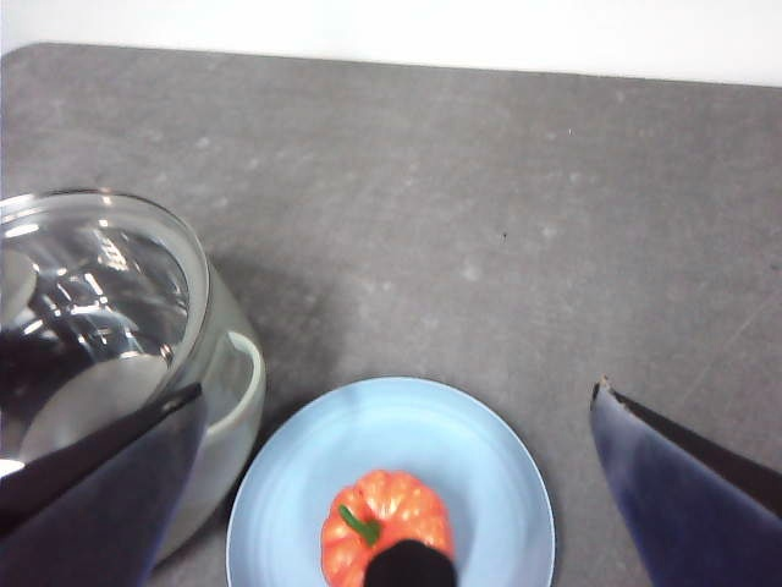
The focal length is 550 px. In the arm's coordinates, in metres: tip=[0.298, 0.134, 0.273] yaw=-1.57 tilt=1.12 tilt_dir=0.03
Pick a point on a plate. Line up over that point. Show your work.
Plate: at (490, 466)
Going straight down, the gripper lands: below the image
Error right in the image ≈ 0.050 m
Error up in the image ≈ 0.096 m
Image right, in the arm's axes = (cos(yaw), sin(yaw)) = (cos(-1.57), sin(-1.57)) = (0.001, -1.000)
Image up, in the arm's axes = (-sin(yaw), cos(yaw)) = (1.000, 0.001)
Move = error right × image right + error up × image up = 0.050 × (0.001, -1.000) + 0.096 × (1.000, 0.001) = (0.096, -0.050) m
New position = tip + move = (0.298, 0.134) + (0.096, -0.050) = (0.394, 0.084) m
Length of the move = √(0.096² + (-0.050)²) = 0.108 m
Already lined up (within 0.02 m)? 0.108 ≥ 0.02, so no
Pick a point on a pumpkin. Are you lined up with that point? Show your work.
Pumpkin: at (387, 521)
Going straight down, the gripper lands: below the image
Error right in the image ≈ -0.016 m
Error up in the image ≈ 0.043 m
Image right, in the arm's axes = (cos(yaw), sin(yaw)) = (cos(-1.57), sin(-1.57)) = (0.001, -1.000)
Image up, in the arm's axes = (-sin(yaw), cos(yaw)) = (1.000, 0.001)
Move = error right × image right + error up × image up = -0.016 × (0.001, -1.000) + 0.043 × (1.000, 0.001) = (0.043, 0.016) m
New position = tip + move = (0.298, 0.134) + (0.043, 0.016) = (0.341, 0.150) m
Length of the move = √(0.043² + 0.016²) = 0.046 m
Lined up (within 0.02 m)? 0.046 ≥ 0.02, so no
